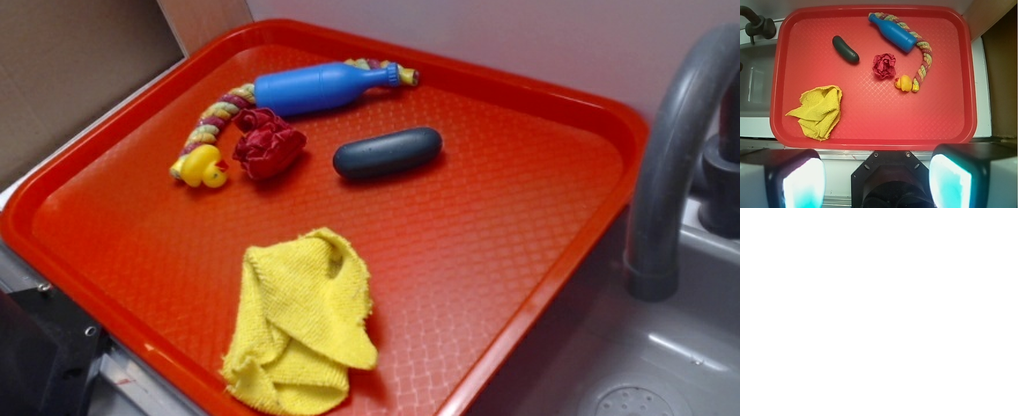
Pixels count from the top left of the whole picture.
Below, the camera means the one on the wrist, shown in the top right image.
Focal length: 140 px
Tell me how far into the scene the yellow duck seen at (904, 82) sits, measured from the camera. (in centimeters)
Its depth is about 27.1 cm.

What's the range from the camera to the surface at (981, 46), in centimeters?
30.2 cm from the camera.

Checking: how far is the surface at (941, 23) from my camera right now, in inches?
It's about 12.0 in away.

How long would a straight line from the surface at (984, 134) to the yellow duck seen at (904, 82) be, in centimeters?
Somewhere around 20.4 cm.

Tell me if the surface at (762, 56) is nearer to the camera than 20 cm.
No

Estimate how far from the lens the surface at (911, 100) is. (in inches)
The surface at (911, 100) sits about 11.4 in away.

